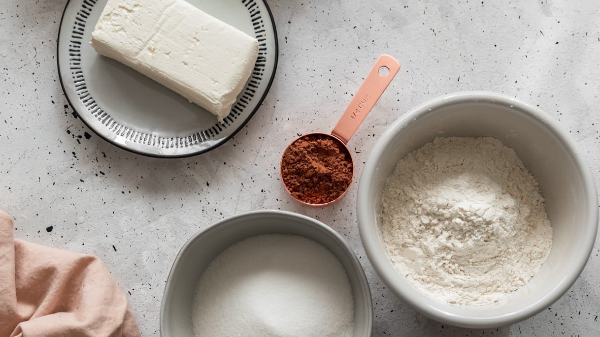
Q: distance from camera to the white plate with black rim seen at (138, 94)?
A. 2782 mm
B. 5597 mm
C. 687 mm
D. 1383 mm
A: C. 687 mm
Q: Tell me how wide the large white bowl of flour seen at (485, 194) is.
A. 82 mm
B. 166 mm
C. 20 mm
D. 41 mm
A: B. 166 mm
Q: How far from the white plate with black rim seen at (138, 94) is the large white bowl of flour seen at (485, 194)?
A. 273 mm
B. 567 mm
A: A. 273 mm
